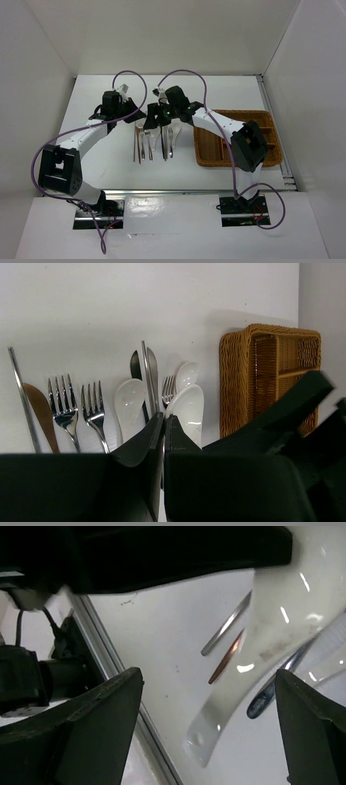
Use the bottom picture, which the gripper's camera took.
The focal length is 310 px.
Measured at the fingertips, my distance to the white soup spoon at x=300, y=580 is 6 cm.
